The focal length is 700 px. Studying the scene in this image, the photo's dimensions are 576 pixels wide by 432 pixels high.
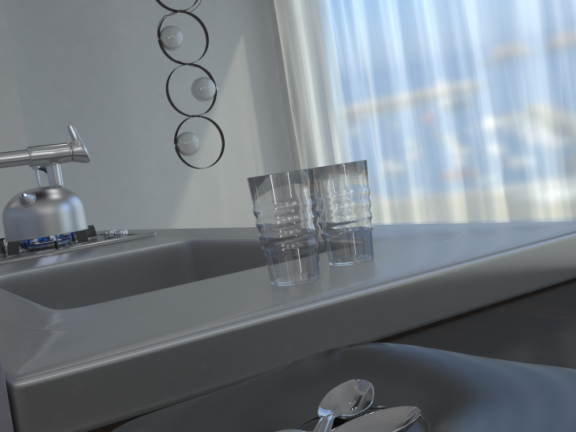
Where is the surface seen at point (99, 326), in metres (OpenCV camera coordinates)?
(-0.18, 0.11, 0.67)

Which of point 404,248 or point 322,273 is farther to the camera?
point 404,248

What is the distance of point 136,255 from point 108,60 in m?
3.60

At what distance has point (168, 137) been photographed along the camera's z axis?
16.7 feet

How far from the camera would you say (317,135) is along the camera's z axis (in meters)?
5.20

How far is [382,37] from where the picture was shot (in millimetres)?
4403

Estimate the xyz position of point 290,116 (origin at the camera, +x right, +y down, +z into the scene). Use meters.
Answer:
(0.02, -0.77, 5.45)

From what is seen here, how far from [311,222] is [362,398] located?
350 millimetres

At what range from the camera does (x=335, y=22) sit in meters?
4.71

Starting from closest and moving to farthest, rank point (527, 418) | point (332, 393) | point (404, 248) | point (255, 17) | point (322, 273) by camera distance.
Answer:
point (527, 418) → point (332, 393) → point (322, 273) → point (404, 248) → point (255, 17)

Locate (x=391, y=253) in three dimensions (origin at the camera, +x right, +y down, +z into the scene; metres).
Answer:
(0.13, 0.05, 0.87)

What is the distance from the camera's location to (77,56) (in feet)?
15.6

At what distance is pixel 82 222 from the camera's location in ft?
6.23

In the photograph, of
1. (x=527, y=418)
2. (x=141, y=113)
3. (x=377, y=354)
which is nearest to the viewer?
(x=527, y=418)

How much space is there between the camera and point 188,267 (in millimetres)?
1653

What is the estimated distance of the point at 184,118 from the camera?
17.0 feet

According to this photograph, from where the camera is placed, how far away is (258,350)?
62 centimetres

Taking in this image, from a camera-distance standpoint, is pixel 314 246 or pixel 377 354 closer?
pixel 377 354

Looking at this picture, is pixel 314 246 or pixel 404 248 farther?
pixel 404 248

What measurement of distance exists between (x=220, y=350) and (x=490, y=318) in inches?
11.1

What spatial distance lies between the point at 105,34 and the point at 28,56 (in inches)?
22.2

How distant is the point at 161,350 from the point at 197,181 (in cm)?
469

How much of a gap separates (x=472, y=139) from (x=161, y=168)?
226cm
